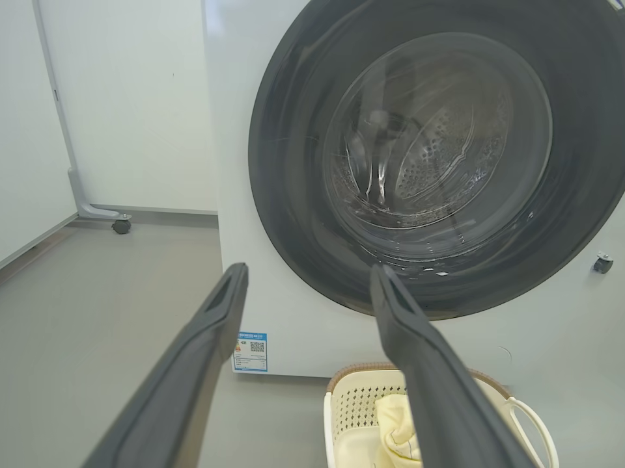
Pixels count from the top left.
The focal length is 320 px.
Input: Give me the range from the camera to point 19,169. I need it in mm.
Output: 859
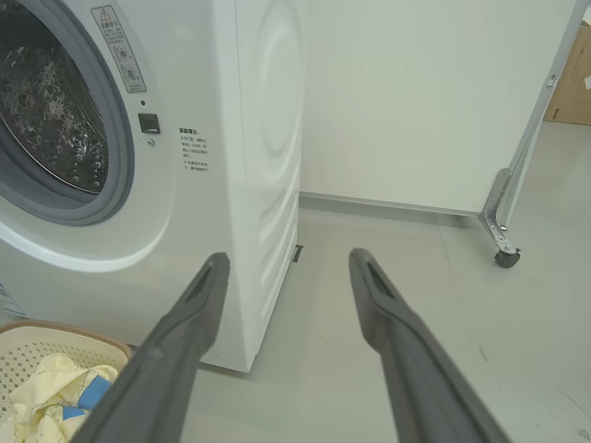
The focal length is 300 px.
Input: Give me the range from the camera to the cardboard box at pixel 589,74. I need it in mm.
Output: 2219
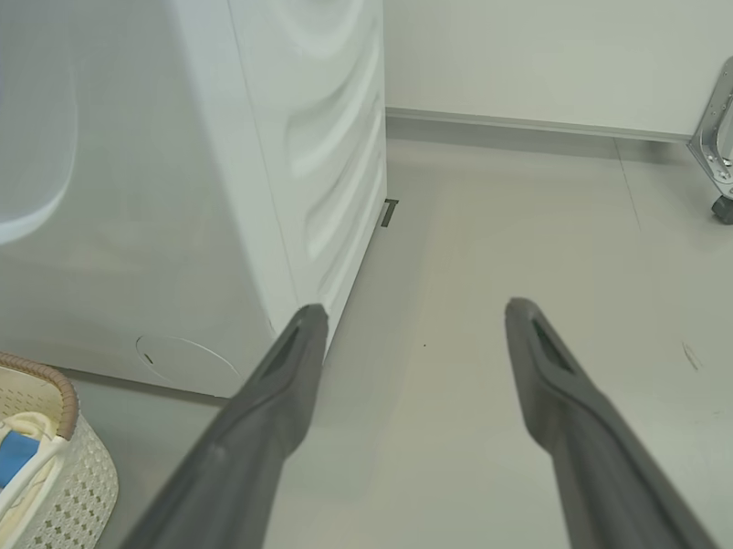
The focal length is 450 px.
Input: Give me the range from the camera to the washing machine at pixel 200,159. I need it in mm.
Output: 282
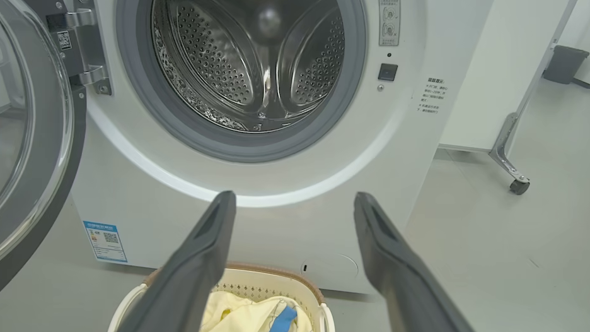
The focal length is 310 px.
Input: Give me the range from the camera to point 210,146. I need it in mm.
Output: 488
